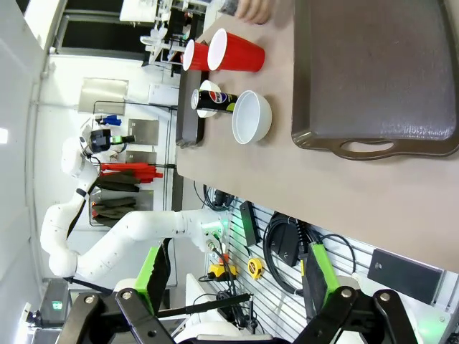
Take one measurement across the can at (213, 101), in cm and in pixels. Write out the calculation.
Physical span ≈ 4.9 cm
Edges: (213, 111), (215, 91)
Apparent span = √((215 - 213)² + (111 - 91)²) = 20 px
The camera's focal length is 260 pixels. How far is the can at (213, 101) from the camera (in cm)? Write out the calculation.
Distance from the camera = focal length · physical span / apparent span = 260 · 4.9 / 20 = 63.7 cm
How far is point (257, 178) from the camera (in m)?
0.571
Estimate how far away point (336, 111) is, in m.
0.368
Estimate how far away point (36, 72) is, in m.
2.598
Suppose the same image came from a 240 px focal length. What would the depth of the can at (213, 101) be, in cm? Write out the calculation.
Distance from the camera = focal length · physical span / apparent span = 240 · 4.9 / 20 = 58.8 cm
